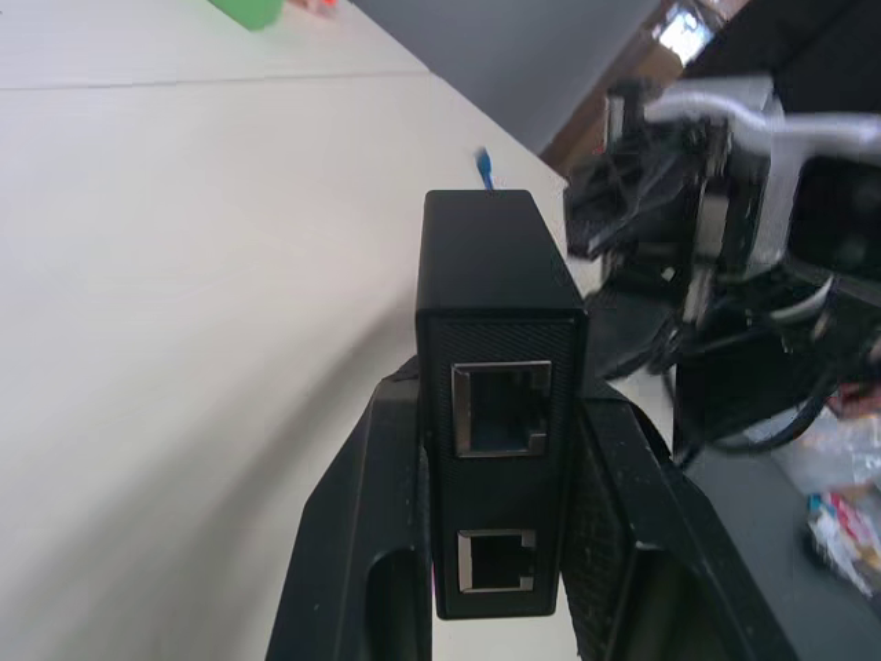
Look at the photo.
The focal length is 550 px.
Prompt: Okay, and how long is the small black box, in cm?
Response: Roughly 7.3 centimetres.

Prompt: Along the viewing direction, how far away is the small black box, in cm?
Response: Roughly 6.6 centimetres.

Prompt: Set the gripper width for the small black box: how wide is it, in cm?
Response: Roughly 2.0 centimetres.

